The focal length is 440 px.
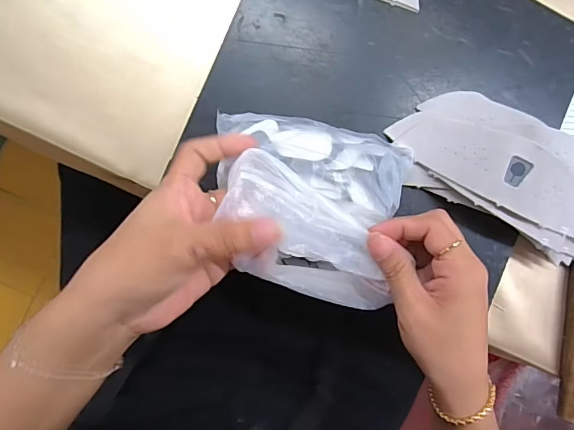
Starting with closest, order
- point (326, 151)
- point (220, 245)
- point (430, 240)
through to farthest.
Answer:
1. point (220, 245)
2. point (430, 240)
3. point (326, 151)

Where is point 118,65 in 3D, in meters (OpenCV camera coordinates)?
(-0.137, -0.125, 0.390)

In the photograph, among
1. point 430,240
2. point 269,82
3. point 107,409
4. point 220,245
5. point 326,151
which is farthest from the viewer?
point 107,409

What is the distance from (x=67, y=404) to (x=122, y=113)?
23.0 centimetres

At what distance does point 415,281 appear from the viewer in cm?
26.9

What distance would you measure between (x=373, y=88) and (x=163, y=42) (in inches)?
7.05

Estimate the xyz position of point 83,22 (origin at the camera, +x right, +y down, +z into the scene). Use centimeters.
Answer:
(-16.5, -16.0, 39.3)

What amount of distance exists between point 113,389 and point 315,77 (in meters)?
0.340

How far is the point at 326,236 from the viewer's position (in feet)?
0.933

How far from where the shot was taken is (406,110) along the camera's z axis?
0.369m

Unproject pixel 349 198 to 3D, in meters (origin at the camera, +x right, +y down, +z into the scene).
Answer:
(0.046, -0.012, 0.309)

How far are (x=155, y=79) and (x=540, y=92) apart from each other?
0.338 metres

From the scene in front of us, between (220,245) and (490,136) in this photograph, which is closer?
(220,245)

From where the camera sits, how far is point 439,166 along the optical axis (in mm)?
353

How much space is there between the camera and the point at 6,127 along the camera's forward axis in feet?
1.285

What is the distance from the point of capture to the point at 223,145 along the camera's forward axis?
0.299m

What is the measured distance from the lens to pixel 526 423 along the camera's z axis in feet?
2.961

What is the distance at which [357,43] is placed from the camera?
1.217 ft

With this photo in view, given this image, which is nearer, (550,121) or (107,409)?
(550,121)

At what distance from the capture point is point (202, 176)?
29.5cm

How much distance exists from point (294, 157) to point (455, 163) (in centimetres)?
14.0

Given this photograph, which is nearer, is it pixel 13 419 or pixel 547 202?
pixel 13 419

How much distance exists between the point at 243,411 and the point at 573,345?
1.045ft
